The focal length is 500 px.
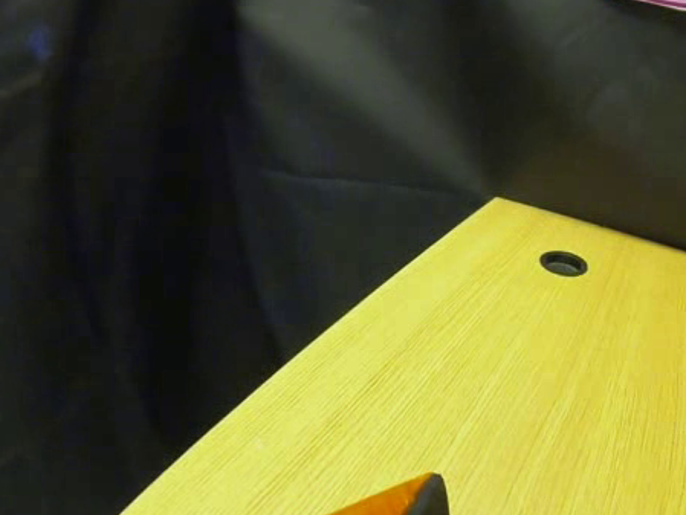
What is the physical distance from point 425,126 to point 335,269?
274 mm

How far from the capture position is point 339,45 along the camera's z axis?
0.577 m

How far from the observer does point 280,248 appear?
2.455ft

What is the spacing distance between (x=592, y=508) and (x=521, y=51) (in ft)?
1.739

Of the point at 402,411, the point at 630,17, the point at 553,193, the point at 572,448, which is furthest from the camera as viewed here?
the point at 553,193

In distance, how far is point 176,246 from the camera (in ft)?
2.207

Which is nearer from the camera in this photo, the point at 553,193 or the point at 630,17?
the point at 630,17

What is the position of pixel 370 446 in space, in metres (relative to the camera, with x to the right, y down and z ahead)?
(0.008, 0.128, 0.281)

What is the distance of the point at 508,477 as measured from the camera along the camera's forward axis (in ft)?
0.823

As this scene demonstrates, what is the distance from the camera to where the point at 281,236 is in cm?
73.5

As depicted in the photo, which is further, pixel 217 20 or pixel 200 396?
pixel 200 396

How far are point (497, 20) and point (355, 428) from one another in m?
0.505

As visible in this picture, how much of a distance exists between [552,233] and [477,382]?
11.80 inches

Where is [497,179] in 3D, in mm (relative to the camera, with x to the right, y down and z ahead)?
(197, -117, 609)

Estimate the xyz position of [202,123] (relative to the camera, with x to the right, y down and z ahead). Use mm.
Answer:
(-210, -196, 635)

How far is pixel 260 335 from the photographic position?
838 millimetres

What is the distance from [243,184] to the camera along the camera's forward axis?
70.6cm

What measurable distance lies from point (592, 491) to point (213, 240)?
620 mm

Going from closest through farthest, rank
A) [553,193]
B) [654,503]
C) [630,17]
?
[654,503] < [630,17] < [553,193]

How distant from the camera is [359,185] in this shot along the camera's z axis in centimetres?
65.9

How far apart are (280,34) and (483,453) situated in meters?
0.590

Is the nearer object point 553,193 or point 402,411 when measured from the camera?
point 402,411

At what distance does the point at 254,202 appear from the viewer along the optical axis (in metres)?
0.718
